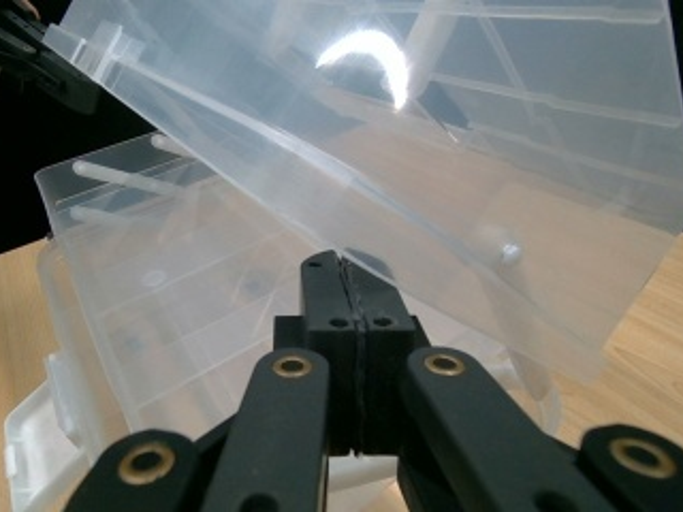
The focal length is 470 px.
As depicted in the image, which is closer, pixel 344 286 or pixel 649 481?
pixel 649 481

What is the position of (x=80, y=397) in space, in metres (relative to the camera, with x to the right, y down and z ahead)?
(-0.133, 0.072, 0.224)

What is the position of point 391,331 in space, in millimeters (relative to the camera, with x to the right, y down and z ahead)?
(8, 13, 80)

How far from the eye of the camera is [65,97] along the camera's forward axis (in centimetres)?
29.3

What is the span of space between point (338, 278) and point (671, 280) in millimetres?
418

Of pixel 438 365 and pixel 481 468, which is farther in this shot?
pixel 438 365

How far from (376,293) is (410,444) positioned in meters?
0.030

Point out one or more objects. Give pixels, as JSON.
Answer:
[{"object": "tilted lid", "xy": [404, 150]}]

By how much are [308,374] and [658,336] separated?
385 mm

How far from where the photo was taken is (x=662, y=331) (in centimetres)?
36.9

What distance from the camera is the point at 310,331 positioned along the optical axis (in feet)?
0.260

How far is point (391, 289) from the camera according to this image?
97 millimetres

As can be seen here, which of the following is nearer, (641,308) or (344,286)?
(344,286)

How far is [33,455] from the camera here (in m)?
0.232

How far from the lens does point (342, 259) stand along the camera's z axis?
0.120 metres

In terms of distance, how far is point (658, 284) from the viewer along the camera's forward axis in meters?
0.411

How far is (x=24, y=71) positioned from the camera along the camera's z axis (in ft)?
0.946
